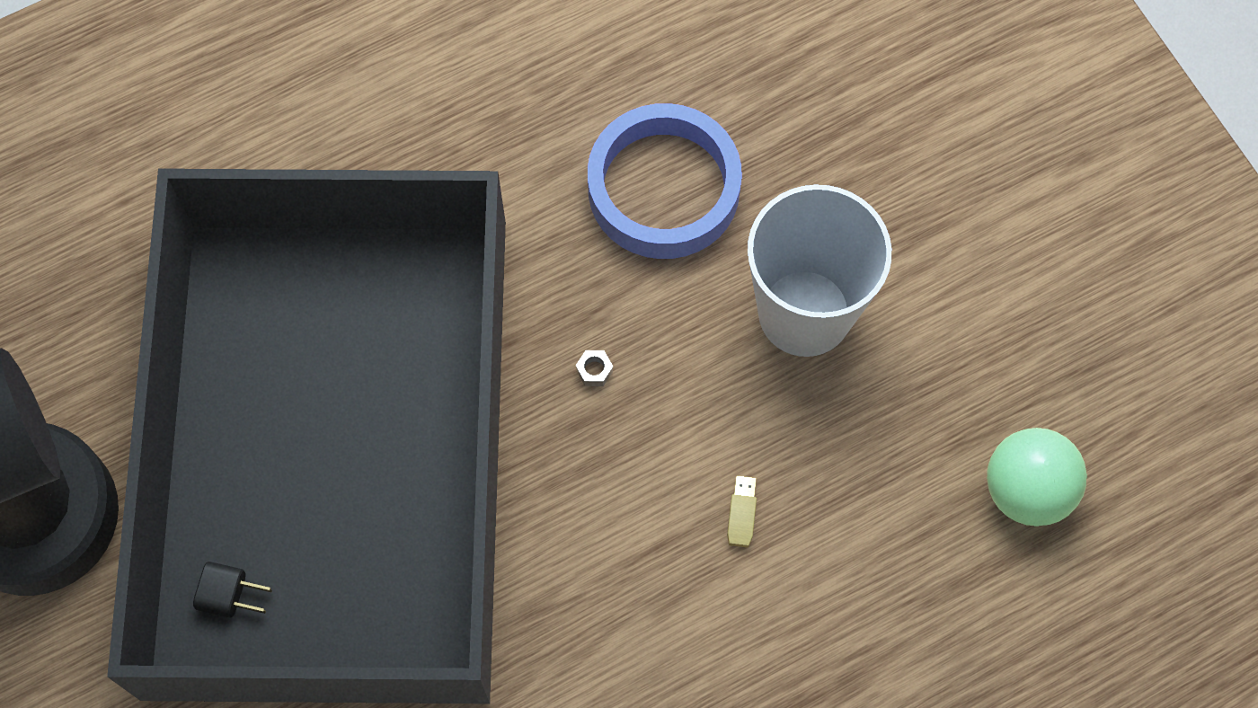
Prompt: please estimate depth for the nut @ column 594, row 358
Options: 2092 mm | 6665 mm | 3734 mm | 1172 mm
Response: 1172 mm

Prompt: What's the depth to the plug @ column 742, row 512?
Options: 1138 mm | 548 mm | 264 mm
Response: 1138 mm

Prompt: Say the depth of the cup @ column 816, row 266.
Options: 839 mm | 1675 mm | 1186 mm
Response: 1186 mm

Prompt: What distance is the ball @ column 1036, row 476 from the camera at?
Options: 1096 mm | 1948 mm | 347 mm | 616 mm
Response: 1096 mm

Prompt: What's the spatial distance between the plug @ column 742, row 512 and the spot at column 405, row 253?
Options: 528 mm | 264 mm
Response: 264 mm

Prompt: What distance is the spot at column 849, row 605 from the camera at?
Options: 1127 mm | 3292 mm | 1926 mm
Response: 1127 mm

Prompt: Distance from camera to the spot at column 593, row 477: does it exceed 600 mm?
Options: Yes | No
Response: Yes

